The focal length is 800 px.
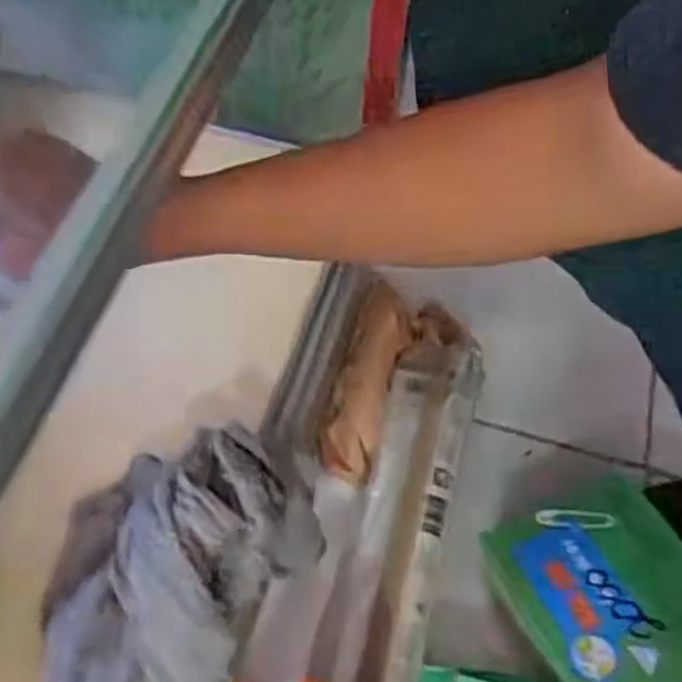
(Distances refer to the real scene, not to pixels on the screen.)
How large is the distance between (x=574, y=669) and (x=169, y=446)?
0.262m

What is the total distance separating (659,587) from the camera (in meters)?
0.472

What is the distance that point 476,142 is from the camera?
0.341 meters

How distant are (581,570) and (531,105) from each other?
0.938 ft

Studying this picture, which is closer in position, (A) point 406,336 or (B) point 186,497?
(B) point 186,497

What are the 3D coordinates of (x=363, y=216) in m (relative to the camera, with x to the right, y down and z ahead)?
(0.011, -0.059, 0.370)

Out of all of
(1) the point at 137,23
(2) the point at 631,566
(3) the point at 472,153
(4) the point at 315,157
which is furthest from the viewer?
(1) the point at 137,23

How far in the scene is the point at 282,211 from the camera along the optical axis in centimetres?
37.4

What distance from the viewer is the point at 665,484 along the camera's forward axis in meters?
0.596

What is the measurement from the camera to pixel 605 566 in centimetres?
48.4

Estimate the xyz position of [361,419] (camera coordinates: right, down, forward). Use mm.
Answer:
(15, 56, 582)

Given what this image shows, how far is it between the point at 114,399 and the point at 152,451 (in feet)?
0.130

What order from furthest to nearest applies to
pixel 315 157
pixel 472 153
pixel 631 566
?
1. pixel 631 566
2. pixel 315 157
3. pixel 472 153

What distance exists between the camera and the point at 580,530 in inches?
19.77

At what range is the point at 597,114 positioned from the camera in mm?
325

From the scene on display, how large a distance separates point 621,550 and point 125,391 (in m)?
0.314

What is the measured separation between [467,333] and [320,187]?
290 millimetres

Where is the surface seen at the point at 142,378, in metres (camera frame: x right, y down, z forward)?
(-0.120, 0.022, 0.485)

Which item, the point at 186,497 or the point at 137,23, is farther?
the point at 137,23

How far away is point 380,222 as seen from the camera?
1.213 ft

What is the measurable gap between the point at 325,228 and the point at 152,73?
1.144 ft

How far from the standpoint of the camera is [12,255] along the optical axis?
0.399m

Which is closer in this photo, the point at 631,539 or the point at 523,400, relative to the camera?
the point at 631,539
